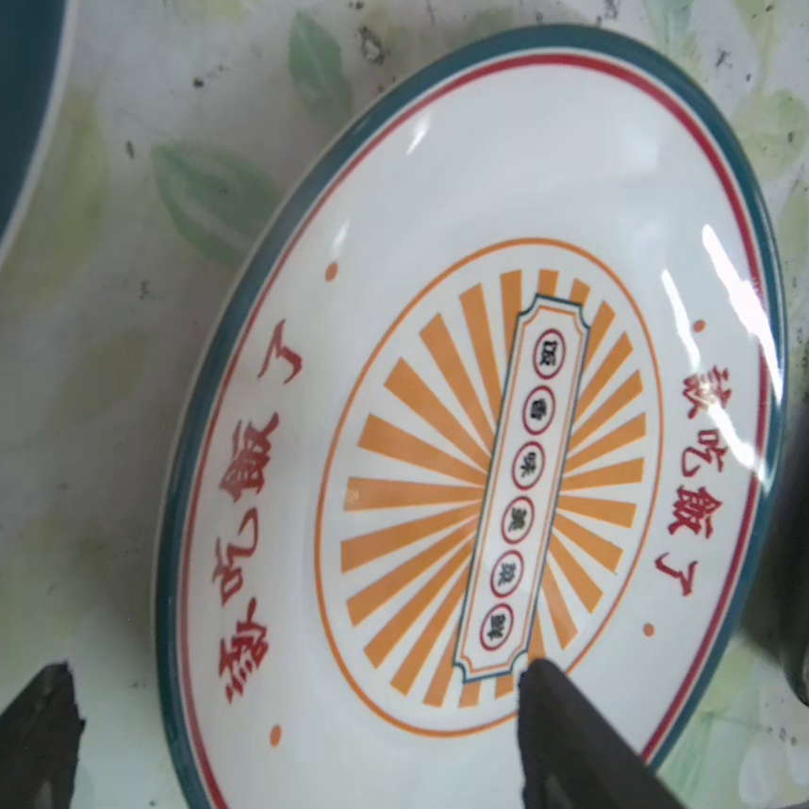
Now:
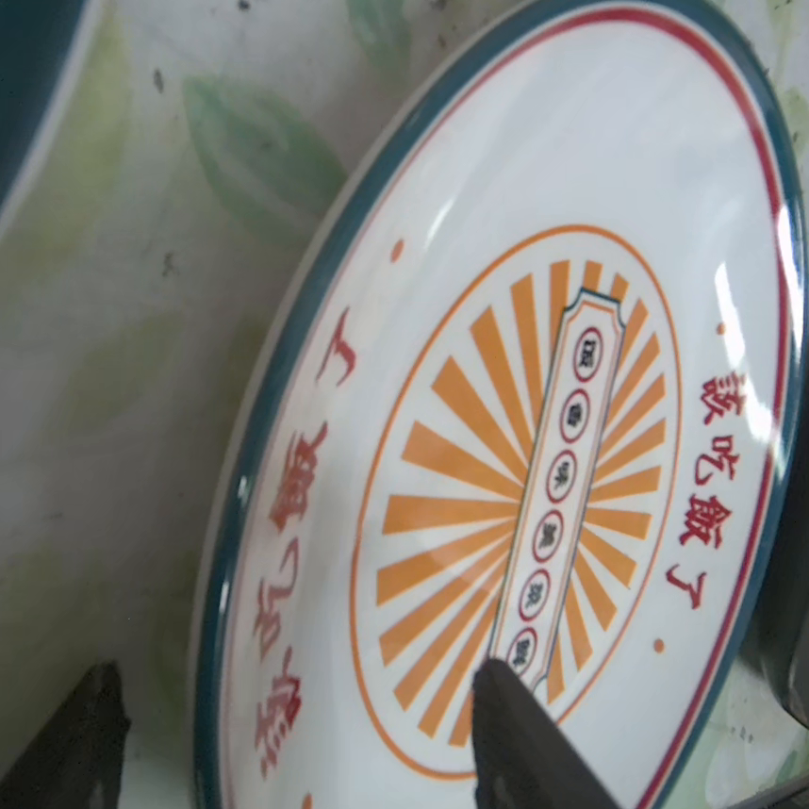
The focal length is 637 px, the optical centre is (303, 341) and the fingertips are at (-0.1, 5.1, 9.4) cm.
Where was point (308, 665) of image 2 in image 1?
[273, 616]
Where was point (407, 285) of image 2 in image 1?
[347, 297]
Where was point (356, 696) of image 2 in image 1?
[325, 649]
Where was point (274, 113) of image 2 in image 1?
[229, 165]
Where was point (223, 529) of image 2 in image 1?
[171, 497]
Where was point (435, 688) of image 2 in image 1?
[406, 650]
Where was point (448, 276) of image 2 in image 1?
[390, 289]
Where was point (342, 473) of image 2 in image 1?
[295, 456]
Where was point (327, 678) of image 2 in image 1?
[291, 629]
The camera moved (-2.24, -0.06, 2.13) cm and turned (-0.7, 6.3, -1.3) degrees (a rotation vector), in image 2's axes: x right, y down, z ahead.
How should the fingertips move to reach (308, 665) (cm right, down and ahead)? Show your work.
Match in image 1: (273, 616)
Lens distortion: small
With the camera's turn undone = (273, 616) rotated by (0.7, -6.3, 1.3) degrees = (196, 608)
Parallax in x = 196 − 308 = -112 px
Pixels from centre = 196 − 303 = -107 px
Depth = (focal length × move right − pixels from centre × move ahead) / parallax = (637 × (-2.24) − (-107) × 2.13) / (-112) = (-1426.88 − (-227.91)) / (-112) = -1198.97 / (-112) = 10.7 cm
Right of the camera ≈ 0.1 cm
Down from the camera ≈ 5.1 cm
From the fingertips = (right, down, depth) − fingertips = (0.1, 5.1, 10.7) − (-0.1, 5.1, 9.4) = (0.2, 0.0, 1.3) cm
If I closed now, would that point be between the fingertips? maybe
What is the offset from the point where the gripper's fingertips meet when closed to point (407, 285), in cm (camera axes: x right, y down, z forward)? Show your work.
Match in image 1: (347, 297)
Lens distortion: small
With the camera's turn undone = (347, 297) rotated by (0.7, -6.3, 1.3) degrees = (278, 289)
Parallax in x = 278 − 407 = -129 px
Pixels from centre = 278 − 303 = -25 px
Depth = (focal length × move right − pixels from centre × move ahead) / parallax = (637 × (-2.24) − (-25) × 2.13) / (-129) = (-1426.88 − (-53.25)) / (-129) = -1373.63 / (-129) = 10.6 cm
Right of the camera = (x − centre x) × depth / focal length = (407 − 303) × 10.6 / 637 = 1.7 cm
Down from the camera = (y − centre y) × depth / focal length = (285 − 341) × 10.6 / 637 = -0.9 cm
From the fingertips = (right, down, depth) − fingertips = (1.7, -0.9, 10.6) − (-0.1, 5.1, 9.4) = (1.8, -6.0, 1.2) cm
If I closed now, would that point be between the fingertips? no
